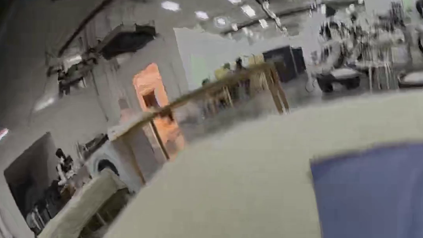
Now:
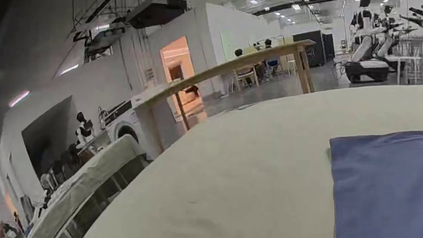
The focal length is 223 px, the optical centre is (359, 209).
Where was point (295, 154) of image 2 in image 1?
[278, 179]
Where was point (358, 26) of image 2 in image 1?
[326, 37]
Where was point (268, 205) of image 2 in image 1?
[258, 236]
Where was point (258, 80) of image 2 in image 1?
[231, 99]
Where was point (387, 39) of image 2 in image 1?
[355, 46]
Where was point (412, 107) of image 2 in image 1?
[387, 117]
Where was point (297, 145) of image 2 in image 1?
[279, 169]
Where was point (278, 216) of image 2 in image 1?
out of view
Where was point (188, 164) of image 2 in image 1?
[172, 197]
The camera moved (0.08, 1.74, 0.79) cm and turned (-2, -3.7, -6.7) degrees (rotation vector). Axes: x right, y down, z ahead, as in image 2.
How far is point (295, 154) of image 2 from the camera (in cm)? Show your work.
In image 1: (278, 179)
Lens distortion: small
Without the rotation = (278, 179) rotated by (2, 3.7, 6.7) degrees = (298, 163)
Disparity in y = 163 - 154 = 9 px, too small to triangulate
Depth by eye ≈ 42.2 cm
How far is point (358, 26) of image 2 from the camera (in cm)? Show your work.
In image 1: (326, 37)
Lens distortion: too large to triangulate
Depth by eye ≈ 280.4 cm
